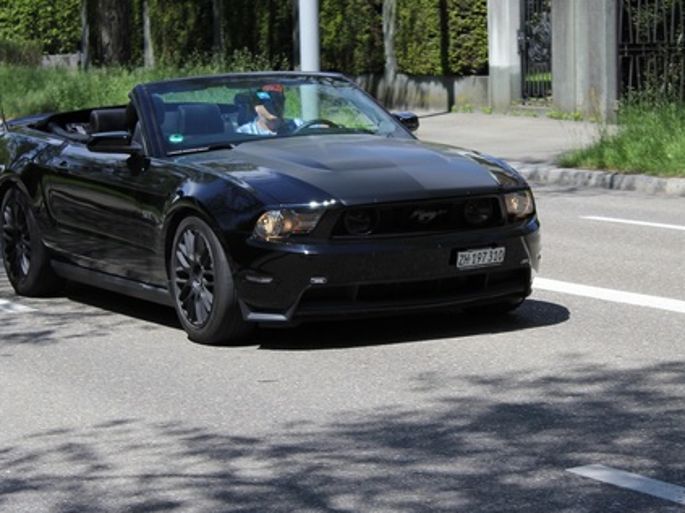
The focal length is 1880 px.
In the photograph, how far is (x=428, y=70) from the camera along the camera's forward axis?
1265 inches

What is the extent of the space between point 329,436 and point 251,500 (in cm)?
106

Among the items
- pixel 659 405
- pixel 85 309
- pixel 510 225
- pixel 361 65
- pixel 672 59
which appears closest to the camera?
pixel 659 405

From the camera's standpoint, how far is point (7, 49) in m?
41.9

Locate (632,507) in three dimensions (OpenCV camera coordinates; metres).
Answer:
(0.97, 0.84, 6.29)

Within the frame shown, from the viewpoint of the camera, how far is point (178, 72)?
32.8 metres

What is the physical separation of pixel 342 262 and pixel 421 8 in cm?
2332

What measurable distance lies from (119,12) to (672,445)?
93.6 feet

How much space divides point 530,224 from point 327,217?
127 centimetres

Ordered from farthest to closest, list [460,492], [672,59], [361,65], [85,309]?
[361,65] > [672,59] > [85,309] > [460,492]

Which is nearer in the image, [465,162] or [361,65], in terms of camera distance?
[465,162]

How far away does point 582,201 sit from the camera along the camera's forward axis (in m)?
18.5

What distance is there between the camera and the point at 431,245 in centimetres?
951

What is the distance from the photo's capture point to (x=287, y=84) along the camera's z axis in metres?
11.2

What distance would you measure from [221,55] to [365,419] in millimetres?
28451

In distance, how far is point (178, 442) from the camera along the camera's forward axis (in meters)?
7.68

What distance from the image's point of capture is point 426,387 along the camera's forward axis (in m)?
8.61

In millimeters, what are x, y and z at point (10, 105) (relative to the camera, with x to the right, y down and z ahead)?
(-6072, -2757, 34678)

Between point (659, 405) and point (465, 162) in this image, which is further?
point (465, 162)

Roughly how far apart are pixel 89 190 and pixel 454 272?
259 cm

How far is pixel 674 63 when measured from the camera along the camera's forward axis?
27.3 meters

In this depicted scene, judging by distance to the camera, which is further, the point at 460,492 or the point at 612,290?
the point at 612,290

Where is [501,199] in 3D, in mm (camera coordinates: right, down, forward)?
(831, -297, 9842)
